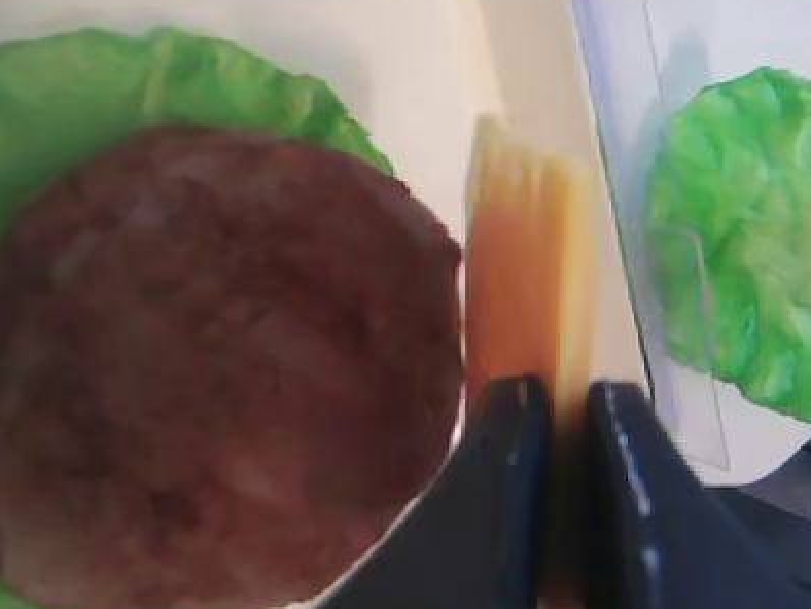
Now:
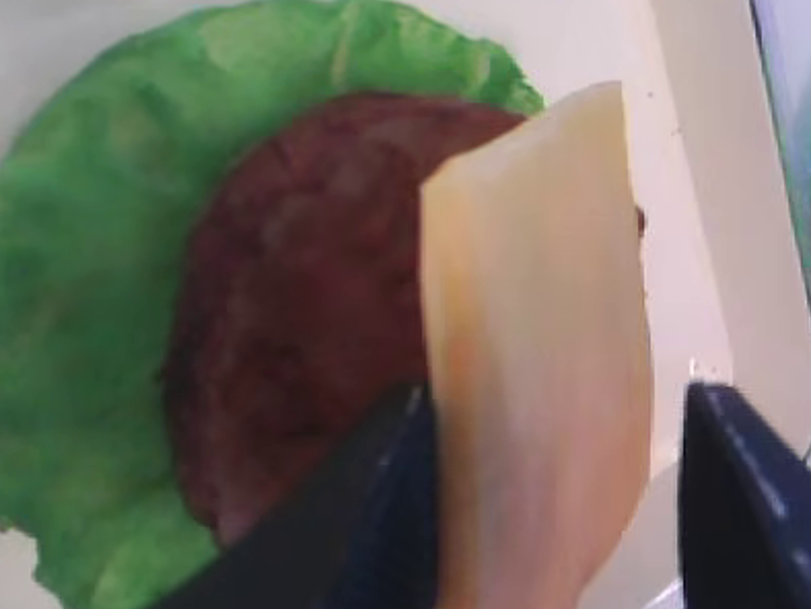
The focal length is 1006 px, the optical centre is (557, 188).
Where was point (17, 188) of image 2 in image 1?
out of view
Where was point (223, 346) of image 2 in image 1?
[9, 384]
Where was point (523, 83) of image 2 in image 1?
[347, 117]
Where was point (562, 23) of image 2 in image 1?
[395, 57]
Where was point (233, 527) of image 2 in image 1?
[17, 567]
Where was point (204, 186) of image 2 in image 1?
out of view
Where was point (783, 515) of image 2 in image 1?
on the gripper
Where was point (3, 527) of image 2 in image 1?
out of view
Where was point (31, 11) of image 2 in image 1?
out of view
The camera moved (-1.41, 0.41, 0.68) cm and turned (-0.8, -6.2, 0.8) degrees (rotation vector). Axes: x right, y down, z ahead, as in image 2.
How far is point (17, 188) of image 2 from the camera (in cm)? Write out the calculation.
In image 1: out of view, so can't triangulate
Estimated depth ≈ 15.4 cm
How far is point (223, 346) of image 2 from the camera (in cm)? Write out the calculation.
In image 1: (9, 384)
Lens distortion: small
Corrected for the turn = (9, 384) rotated by (0.8, 6.2, -0.8) degrees = (146, 367)
Disparity in x = 146 − 223 = -77 px
Pixels from centre = 146 − 557 = -411 px
Depth = (focal length × move right − pixels from centre × move ahead) / disparity = (1006 × (-1.41) − (-411) × 0.68) / (-77) = (-1418.46 − (-279.48)) / (-77) = -1138.98 / (-77) = 14.8 cm
